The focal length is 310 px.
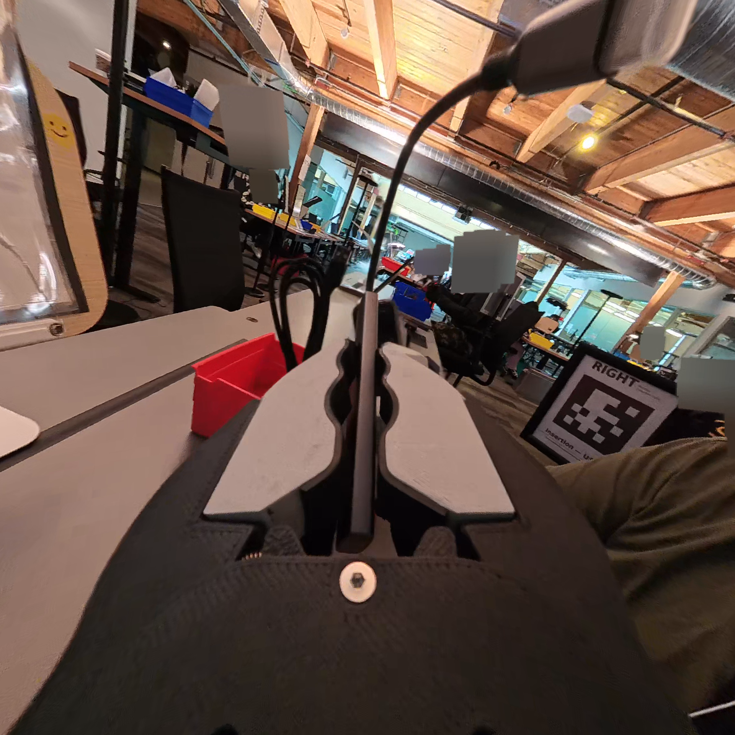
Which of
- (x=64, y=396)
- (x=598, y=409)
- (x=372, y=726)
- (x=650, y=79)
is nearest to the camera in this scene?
(x=372, y=726)

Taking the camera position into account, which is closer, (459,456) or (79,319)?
(459,456)

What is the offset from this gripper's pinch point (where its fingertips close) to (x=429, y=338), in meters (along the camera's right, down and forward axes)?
(0.356, -0.154, 1.618)

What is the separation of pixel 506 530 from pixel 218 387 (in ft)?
1.257

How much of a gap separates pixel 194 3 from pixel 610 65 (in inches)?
279.13

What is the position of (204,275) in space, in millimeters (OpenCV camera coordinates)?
(-518, -293, 981)

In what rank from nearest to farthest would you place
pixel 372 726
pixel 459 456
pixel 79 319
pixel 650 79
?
pixel 372 726, pixel 459 456, pixel 79 319, pixel 650 79

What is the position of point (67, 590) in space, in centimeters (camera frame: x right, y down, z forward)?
(-23.0, 17.0, 23.6)

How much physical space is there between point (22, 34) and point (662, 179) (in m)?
7.803

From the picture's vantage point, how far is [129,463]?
0.347 meters

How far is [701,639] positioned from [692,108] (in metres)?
4.872

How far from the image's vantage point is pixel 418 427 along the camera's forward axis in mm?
84

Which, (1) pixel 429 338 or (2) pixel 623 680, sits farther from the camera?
(1) pixel 429 338

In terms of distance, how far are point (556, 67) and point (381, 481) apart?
0.441 ft

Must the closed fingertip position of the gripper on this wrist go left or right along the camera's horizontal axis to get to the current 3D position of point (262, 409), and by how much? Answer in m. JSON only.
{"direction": "left", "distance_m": 0.030}

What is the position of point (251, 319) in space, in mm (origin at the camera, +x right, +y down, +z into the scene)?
(-356, -149, 949)

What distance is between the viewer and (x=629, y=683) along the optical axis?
43 millimetres

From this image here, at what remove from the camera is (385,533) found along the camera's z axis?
1.317 feet

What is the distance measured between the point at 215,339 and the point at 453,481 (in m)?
0.715

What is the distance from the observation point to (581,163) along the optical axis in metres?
4.939

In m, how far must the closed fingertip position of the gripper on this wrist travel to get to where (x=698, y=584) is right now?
0.364

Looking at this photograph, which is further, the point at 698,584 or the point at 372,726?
the point at 698,584

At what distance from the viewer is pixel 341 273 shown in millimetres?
191

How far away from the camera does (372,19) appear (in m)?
3.368

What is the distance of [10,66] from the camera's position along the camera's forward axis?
0.243 meters

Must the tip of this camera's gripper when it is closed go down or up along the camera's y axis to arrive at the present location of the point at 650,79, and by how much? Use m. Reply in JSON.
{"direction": "up", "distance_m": 2.705}

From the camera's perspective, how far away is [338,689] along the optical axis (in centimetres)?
4.0
